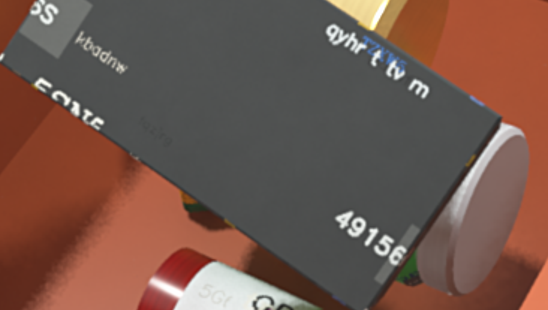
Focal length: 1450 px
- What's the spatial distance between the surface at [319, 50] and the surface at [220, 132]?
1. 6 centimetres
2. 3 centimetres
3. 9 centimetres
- 2.
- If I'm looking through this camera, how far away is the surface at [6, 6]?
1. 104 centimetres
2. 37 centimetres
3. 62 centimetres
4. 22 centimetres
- 3.
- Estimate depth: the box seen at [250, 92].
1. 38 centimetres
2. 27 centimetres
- 1.
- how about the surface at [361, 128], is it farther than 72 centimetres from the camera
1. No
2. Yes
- 1.
